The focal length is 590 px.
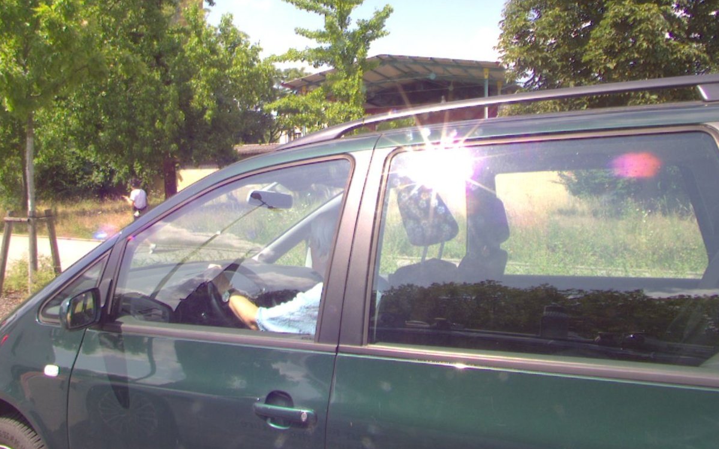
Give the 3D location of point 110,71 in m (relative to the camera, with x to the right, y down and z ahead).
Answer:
(-3.55, -2.09, 7.94)

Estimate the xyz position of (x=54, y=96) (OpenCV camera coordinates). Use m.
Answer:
(-4.23, -1.71, 7.62)

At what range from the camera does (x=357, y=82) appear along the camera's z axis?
1623cm

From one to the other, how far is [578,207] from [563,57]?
1494 centimetres

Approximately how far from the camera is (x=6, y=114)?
707cm

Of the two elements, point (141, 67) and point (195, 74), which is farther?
point (195, 74)

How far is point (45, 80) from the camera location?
7.27m

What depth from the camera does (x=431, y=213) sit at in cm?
174

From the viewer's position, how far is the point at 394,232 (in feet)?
5.54

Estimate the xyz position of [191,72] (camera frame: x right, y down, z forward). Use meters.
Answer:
(-5.61, -4.88, 18.93)

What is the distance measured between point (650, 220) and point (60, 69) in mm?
7544

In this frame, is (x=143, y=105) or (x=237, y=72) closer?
(x=237, y=72)

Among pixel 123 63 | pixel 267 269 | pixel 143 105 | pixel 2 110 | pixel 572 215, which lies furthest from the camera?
pixel 143 105

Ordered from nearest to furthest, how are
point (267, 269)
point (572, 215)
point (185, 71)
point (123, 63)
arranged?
1. point (572, 215)
2. point (267, 269)
3. point (123, 63)
4. point (185, 71)

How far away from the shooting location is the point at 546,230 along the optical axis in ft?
4.91

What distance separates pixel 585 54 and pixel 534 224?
13907mm

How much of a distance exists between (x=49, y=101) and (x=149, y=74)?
156 centimetres

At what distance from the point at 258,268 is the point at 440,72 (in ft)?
149

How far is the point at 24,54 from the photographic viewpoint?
7.34 meters

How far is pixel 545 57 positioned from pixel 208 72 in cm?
910

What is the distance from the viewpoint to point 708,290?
2.67 m

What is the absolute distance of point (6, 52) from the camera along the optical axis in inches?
278

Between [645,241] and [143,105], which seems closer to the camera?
[645,241]
